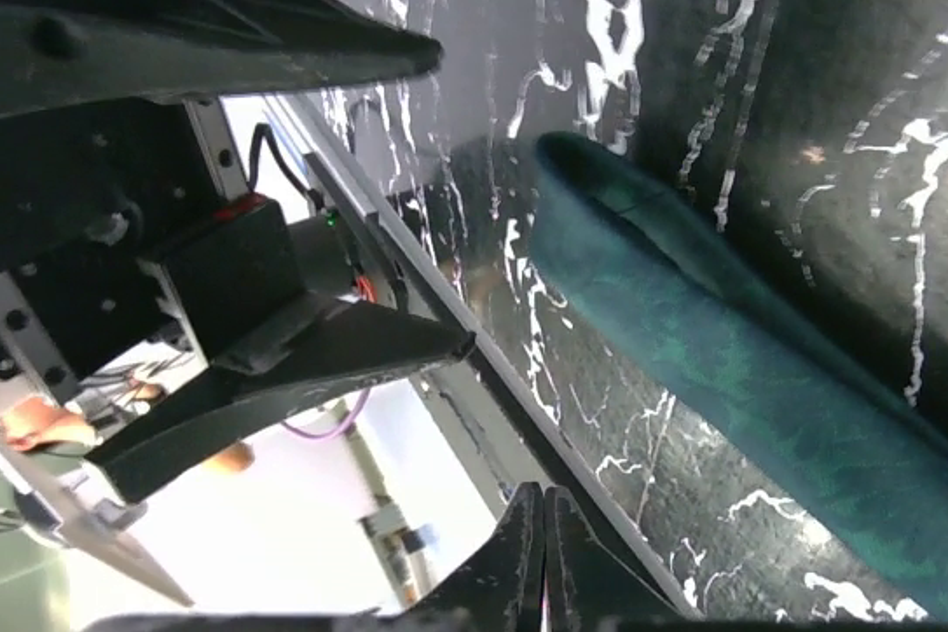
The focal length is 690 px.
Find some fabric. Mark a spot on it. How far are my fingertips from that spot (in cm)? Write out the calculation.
Where the fingertips would meet: at (543, 494), depth ~ 14.9 cm
Fabric: at (646, 271), depth ~ 15.4 cm
Ahead = object depth - fingertip depth = 15.4 - 14.9 = 0.5 cm
Right of the fingertips ~ 2.3 cm
Down from the fingertips ~ -4.9 cm
Distance = sqrt(ahead**2 + right**2 + down**2) = sqrt(0.5**2 + 2.3**2 + (-4.9)**2) = 5.4 cm
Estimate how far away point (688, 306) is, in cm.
14.8
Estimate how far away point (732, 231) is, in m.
0.16
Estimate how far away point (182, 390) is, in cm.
22.4
